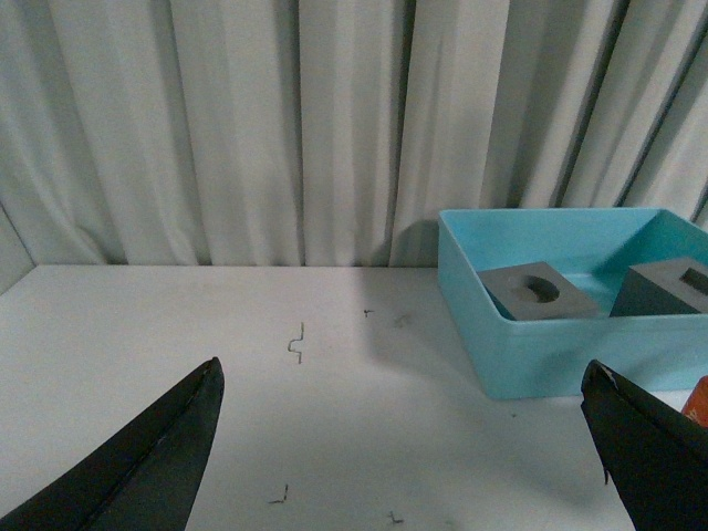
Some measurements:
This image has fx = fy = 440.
I'm aiming for the box @ [520, 354]: left or right from here?
[A] left [B] right
-> B
Along the line the hand is pointing, how far ahead of the fingertips does the box @ [520, 354] lie?
[A] 9.0 inches [B] 4.3 inches
-> A
